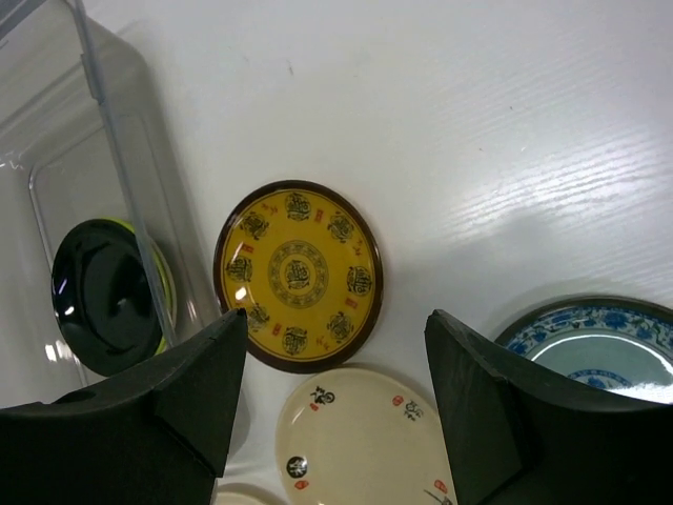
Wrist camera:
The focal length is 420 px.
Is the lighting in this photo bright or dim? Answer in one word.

Dim

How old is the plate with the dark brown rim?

The photo can't show how old that plate is.

distance from point column 395, row 250 to the amber plate @ column 300, row 276? (in centimeters) Return JSON.

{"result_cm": 8.1}

please estimate depth for the amber plate @ column 300, row 276
(in centimeters) Return JSON.

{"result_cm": 33.3}

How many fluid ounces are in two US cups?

Two US cups hold 16 US fluid ounces.

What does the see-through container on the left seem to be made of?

Clear plastic

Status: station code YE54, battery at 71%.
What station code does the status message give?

YE54

